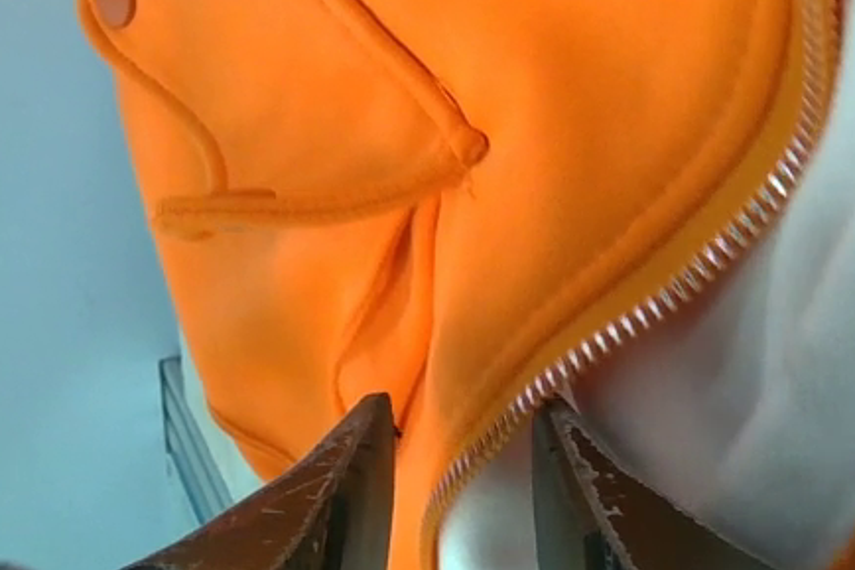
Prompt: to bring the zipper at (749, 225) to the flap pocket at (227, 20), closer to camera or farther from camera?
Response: farther

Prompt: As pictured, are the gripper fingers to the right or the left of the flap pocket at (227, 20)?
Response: right

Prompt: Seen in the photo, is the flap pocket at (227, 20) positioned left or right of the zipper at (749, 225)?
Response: left

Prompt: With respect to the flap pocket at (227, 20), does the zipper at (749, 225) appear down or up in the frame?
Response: down

